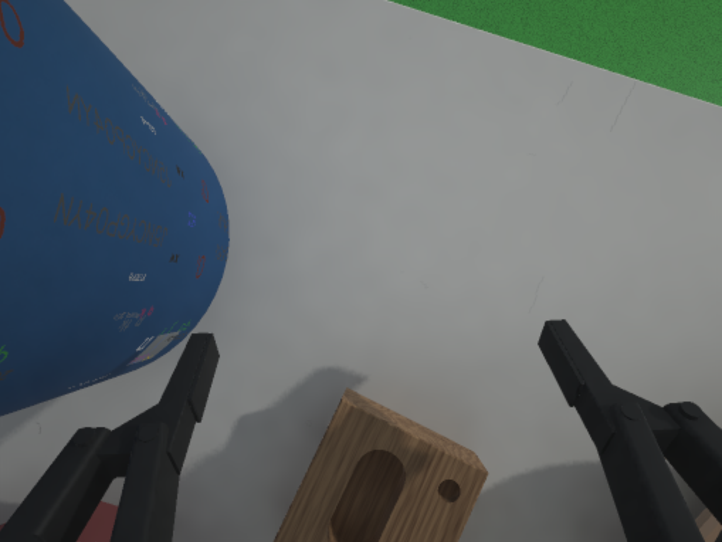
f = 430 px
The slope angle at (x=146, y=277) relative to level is 87°.
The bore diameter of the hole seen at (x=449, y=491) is 0.008 meters.
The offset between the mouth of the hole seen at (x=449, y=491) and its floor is 0.004 meters.
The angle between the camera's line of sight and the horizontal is 84°.
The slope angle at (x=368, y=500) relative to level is 0°.
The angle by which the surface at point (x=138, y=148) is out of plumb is 3°.
